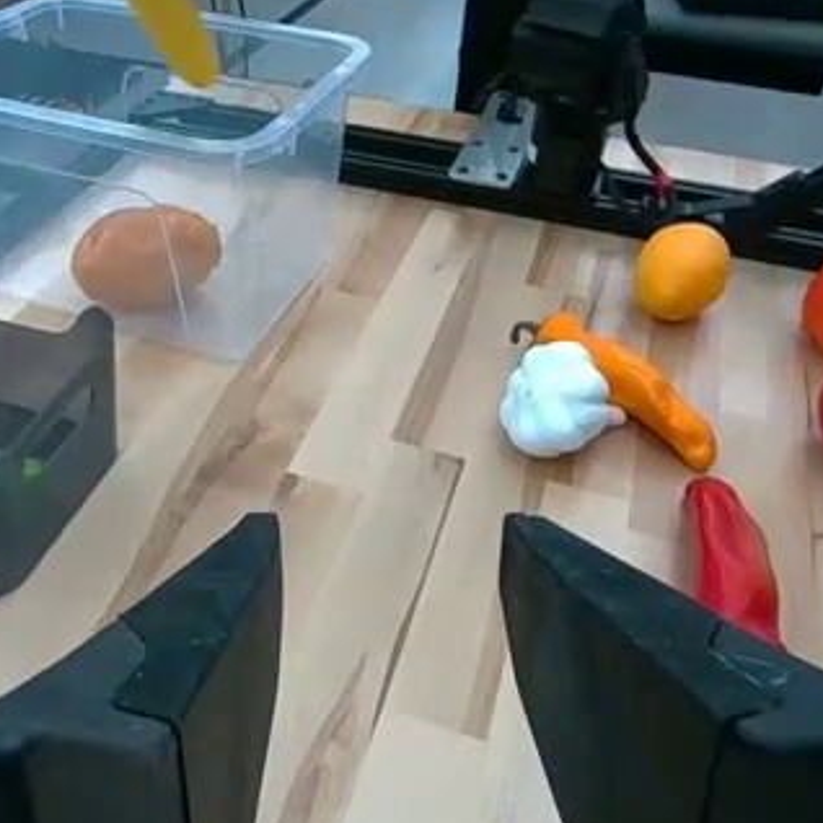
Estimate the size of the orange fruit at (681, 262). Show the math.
Physical span ≈ 6.0 cm
Opposite edges: (681, 226), (681, 319)
Span in the image = 319 − 226 = 93 px
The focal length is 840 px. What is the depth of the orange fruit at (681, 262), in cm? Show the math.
Distance = focal length × physical span ÷ span in the image = 840 × 6.0 ÷ 93 = 54.2 cm
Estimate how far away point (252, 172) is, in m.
0.428
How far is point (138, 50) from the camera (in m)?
0.586
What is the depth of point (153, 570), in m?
0.397
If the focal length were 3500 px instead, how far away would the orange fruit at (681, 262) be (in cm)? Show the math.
Distance = focal length × physical span ÷ span in the image = 3500 × 6.0 ÷ 93 = 225.8 cm
